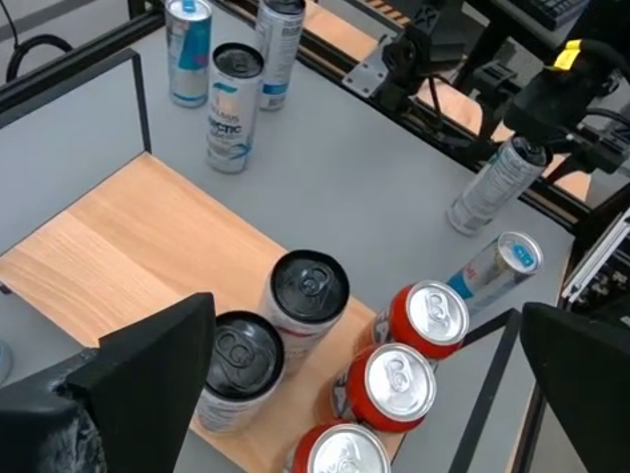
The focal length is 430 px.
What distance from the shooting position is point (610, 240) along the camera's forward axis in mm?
574

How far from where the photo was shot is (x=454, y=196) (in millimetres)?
629

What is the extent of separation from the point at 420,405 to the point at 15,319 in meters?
0.377

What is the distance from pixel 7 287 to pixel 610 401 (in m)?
0.488

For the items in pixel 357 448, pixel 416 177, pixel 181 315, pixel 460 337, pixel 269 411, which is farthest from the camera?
pixel 416 177

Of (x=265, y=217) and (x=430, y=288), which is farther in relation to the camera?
(x=265, y=217)

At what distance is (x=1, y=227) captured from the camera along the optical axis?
376 millimetres

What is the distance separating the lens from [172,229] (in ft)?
1.482

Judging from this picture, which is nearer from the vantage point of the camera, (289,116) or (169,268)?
(169,268)

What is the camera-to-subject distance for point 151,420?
3.03 inches

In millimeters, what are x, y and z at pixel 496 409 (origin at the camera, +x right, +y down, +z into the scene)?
(203, 194, 473)

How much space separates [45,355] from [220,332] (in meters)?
0.247

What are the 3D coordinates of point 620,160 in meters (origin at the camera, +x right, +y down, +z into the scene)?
(0.307, -0.077, 0.423)

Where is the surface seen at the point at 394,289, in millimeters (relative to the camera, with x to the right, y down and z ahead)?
(98, 65, 523)

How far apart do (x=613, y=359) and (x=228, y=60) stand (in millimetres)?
450

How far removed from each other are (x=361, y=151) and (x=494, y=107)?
0.674 feet

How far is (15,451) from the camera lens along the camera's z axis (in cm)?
4.9

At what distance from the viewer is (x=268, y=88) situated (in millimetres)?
599

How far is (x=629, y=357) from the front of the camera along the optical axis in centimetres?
7.0

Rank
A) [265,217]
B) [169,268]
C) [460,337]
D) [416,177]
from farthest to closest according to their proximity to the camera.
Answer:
1. [416,177]
2. [265,217]
3. [169,268]
4. [460,337]

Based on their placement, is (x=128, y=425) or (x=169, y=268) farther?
(x=169, y=268)

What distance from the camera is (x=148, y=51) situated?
63.5 centimetres

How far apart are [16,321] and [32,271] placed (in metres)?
0.058
